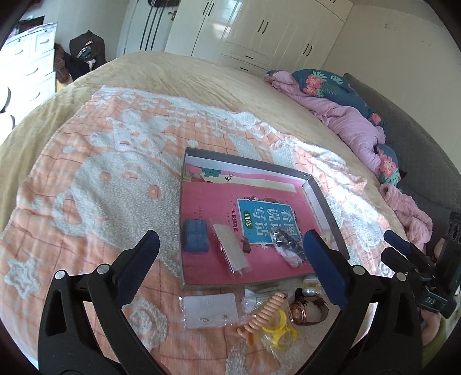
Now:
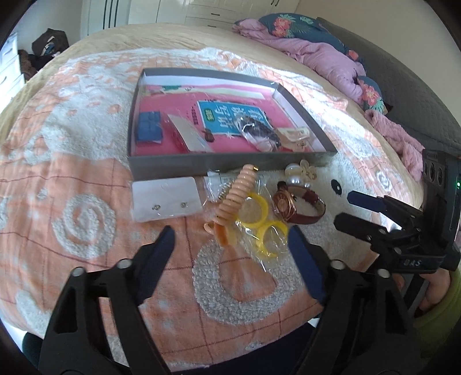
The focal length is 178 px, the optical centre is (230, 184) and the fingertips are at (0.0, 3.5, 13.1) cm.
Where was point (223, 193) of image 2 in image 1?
[256, 309]
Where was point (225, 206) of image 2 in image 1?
[256, 321]
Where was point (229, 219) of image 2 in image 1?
[258, 329]
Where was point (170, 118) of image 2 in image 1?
[215, 230]
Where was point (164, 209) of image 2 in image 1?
[211, 321]
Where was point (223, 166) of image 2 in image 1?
[257, 285]
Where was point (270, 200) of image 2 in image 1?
[289, 312]
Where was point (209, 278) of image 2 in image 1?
[237, 364]
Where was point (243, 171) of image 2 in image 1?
[274, 297]
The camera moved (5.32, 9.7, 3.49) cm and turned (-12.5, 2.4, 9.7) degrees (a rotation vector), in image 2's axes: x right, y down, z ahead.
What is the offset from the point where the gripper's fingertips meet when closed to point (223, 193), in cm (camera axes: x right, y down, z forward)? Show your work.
Same point in image 1: (256, 309)
Lens distortion: too large to triangulate
Estimated depth: about 17.7 cm
Right of the camera = (x - centre x) * depth / focal length = (223 - 230) * 17.7 / 178 = -0.7 cm
Down from the camera = (y - centre y) * depth / focal length = (193 - 184) * 17.7 / 178 = 0.9 cm
Offset = (right, down, depth) - fingertips = (-0.7, 0.9, 17.7) - (0.0, 3.5, 13.1) = (-0.7, -2.6, 4.6) cm
Between the fingers? no
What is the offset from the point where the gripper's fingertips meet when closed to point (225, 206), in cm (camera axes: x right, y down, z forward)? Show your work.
Same point in image 1: (256, 321)
Lens distortion: too large to triangulate
Estimated depth: about 15.7 cm
Right of the camera = (x - centre x) * depth / focal length = (225 - 230) * 15.7 / 178 = -0.4 cm
Down from the camera = (y - centre y) * depth / focal length = (206 - 184) * 15.7 / 178 = 1.9 cm
Offset = (right, down, depth) - fingertips = (-0.4, 1.9, 15.7) - (0.0, 3.5, 13.1) = (-0.4, -1.6, 2.6) cm
Between the fingers? no
